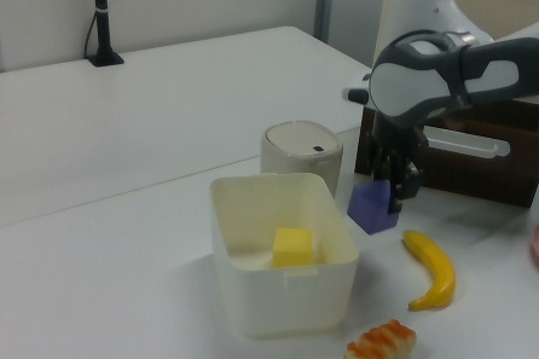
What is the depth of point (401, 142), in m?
1.064
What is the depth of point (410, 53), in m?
0.865
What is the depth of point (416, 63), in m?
0.852
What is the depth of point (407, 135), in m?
1.059
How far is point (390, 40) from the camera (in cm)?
97.8
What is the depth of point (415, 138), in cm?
106.8
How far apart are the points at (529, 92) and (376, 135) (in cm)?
34.3
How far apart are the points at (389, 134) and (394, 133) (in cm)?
0.8
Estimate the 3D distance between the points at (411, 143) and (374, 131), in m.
0.059
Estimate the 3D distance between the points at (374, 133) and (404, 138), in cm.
5.1
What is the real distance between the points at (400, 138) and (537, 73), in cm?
32.9
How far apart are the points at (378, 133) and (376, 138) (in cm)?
1.1
